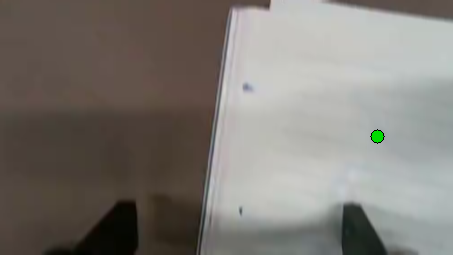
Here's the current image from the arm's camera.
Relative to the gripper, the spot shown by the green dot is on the right.
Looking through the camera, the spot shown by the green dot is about 6 inches away.
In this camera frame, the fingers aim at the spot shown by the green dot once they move up.
